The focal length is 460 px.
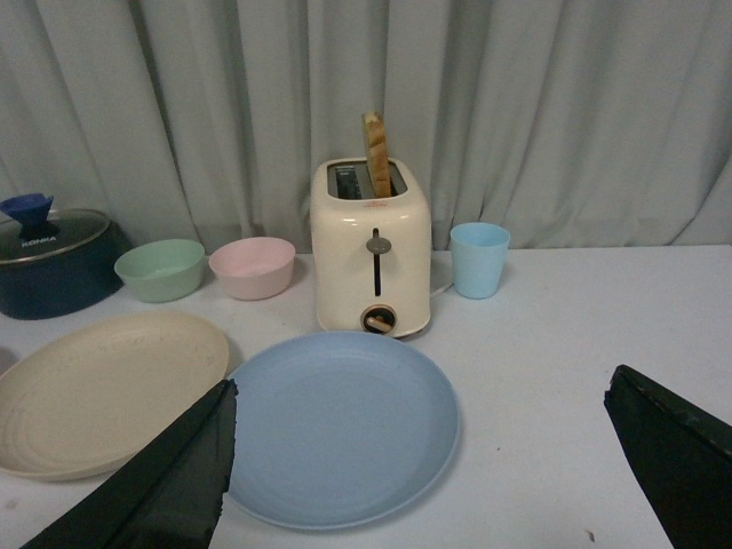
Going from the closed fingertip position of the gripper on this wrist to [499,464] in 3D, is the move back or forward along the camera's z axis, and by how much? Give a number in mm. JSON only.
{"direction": "forward", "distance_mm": 285}

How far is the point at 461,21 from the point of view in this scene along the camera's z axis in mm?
549

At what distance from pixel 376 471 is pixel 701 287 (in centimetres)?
53.6

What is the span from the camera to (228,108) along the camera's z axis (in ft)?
1.903

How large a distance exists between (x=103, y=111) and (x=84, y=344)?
298mm

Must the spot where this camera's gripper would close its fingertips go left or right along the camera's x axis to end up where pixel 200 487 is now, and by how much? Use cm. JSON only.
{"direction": "left", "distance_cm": 3.8}

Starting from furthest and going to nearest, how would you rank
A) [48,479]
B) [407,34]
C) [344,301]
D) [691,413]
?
[407,34]
[344,301]
[48,479]
[691,413]

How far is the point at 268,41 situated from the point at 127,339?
15.35 inches

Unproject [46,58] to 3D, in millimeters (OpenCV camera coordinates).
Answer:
(-394, -273, 556)

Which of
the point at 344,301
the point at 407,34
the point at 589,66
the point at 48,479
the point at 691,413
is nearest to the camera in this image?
the point at 691,413

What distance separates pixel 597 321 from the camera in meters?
0.560

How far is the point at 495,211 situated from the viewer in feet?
2.203

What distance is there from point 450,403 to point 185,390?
0.265 m

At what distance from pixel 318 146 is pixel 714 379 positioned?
0.532 meters

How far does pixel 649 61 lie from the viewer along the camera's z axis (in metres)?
0.558

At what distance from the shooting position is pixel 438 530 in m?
0.337

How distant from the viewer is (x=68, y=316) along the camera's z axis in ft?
1.950

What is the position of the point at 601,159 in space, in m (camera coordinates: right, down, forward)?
(0.327, -0.168, 0.631)

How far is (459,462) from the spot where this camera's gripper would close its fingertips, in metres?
0.325

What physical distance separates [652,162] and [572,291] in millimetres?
217

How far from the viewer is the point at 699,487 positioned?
0.076 m

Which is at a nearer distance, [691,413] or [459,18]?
[691,413]

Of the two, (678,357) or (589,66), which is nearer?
(678,357)

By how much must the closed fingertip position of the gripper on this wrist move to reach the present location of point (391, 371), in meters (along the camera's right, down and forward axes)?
(0.018, 0.072, 0.375)

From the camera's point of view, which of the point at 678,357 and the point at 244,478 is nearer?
the point at 244,478

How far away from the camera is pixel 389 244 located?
1.467 ft

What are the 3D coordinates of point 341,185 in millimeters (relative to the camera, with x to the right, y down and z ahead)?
(-30, -112, 542)
